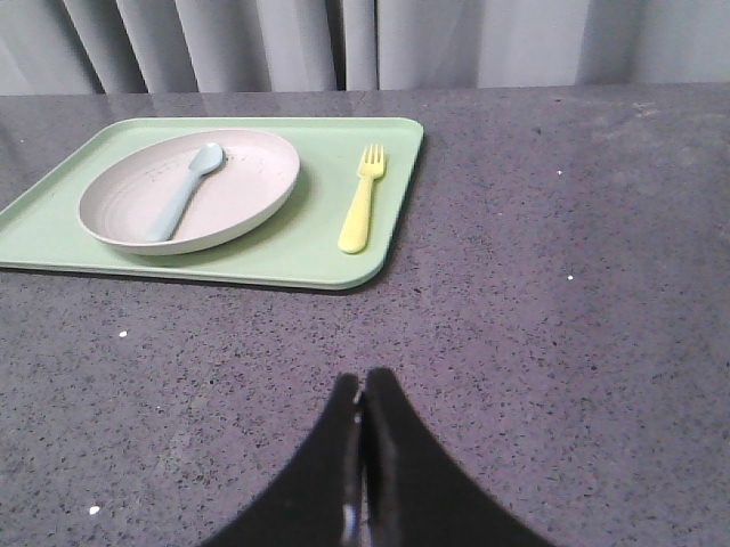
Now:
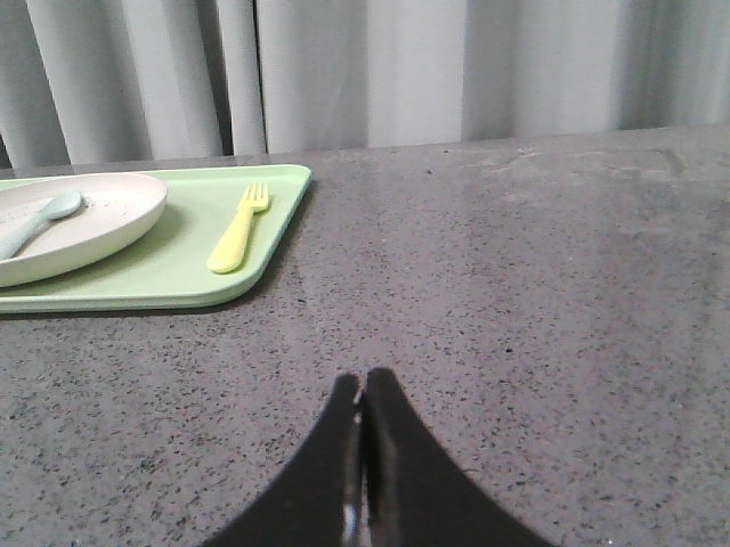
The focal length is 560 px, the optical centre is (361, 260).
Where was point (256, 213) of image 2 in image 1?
[374, 180]
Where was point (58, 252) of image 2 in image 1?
[222, 231]
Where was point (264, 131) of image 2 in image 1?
[376, 66]
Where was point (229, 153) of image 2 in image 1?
[342, 87]
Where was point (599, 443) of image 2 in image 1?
[655, 469]
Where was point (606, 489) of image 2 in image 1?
[652, 510]
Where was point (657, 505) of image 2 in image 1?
[689, 529]
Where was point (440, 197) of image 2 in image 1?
[548, 170]
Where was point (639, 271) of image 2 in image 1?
[727, 290]
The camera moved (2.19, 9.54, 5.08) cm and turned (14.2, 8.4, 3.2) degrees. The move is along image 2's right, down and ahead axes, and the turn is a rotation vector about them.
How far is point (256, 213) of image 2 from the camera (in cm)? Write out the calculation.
Same point in image 1: (374, 180)
Lens distortion: small
With the camera's turn undone = (374, 180) rotated by (-14.2, -8.4, -3.2) degrees = (291, 321)
Disparity in y = 321 - 213 = 108 px
Pixels from centre = 321 - 260 = 61 px
Depth = (focal length × move down - pixels from centre × move ahead) / disparity = (560 × 9.54 - 61 × 5.08) / 108 = (5342.4 - 309.88) / 108 = 5032.52 / 108 = 46.6 cm
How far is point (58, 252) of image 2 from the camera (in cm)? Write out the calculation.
Same point in image 1: (222, 231)
Lens distortion: small
With the camera's turn undone = (222, 231) rotated by (-14.2, -8.4, -3.2) degrees = (129, 384)
Disparity in y = 384 - 252 = 132 px
Pixels from centre = 384 - 260 = 124 px
Depth = (focal length × move down - pixels from centre × move ahead) / disparity = (560 × 9.54 - 124 × 5.08) / 132 = (5342.4 - 629.92) / 132 = 4712.48 / 132 = 35.7 cm
